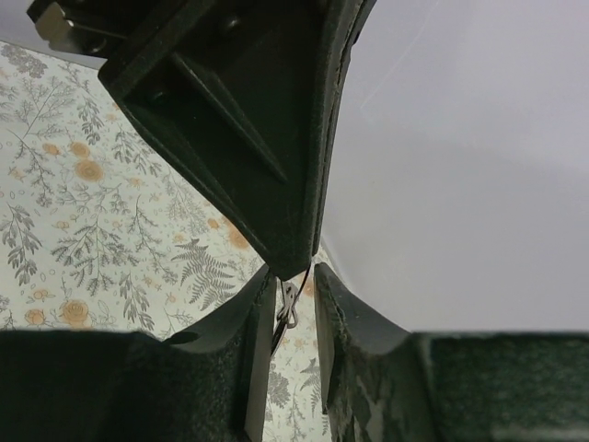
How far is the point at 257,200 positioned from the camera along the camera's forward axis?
0.388 ft

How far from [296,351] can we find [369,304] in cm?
24.7

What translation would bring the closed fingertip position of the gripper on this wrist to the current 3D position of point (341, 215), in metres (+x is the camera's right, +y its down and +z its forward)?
(0.103, -0.040, 0.689)

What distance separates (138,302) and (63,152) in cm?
25.2

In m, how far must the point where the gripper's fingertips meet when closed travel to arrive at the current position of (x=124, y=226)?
0.449

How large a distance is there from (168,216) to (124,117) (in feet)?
0.698

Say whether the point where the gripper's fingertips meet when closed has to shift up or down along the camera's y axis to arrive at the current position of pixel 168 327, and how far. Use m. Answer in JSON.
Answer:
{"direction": "down", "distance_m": 0.119}

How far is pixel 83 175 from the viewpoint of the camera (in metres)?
0.522

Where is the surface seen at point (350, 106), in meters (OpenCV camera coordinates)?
(0.120, -0.271, 0.822)

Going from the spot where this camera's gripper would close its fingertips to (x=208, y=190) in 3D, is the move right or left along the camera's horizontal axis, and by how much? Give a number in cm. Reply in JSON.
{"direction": "left", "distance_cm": 2.8}

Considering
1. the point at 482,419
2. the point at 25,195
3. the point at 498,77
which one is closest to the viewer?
the point at 482,419

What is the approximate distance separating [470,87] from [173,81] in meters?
0.678

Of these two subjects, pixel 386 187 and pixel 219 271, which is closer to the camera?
pixel 219 271

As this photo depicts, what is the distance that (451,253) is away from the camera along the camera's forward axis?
672 millimetres

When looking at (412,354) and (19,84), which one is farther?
(19,84)

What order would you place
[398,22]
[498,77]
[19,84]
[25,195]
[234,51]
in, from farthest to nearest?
[398,22] > [498,77] > [19,84] > [25,195] > [234,51]

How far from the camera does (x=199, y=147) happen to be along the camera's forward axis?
0.375 feet

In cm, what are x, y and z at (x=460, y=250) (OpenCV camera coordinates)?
(30.0, 4.8, 66.1)

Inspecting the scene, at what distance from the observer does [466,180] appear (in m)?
0.654

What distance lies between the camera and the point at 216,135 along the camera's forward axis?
112 millimetres

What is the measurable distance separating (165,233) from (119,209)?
2.94 inches

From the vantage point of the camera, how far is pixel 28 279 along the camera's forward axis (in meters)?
0.404

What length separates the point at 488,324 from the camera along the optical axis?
2.068 feet

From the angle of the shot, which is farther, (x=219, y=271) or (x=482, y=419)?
(x=219, y=271)

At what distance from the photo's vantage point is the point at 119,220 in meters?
0.520

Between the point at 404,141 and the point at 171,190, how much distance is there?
0.463 meters

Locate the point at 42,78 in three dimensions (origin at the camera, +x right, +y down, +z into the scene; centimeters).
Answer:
(-40.7, -23.3, 56.8)
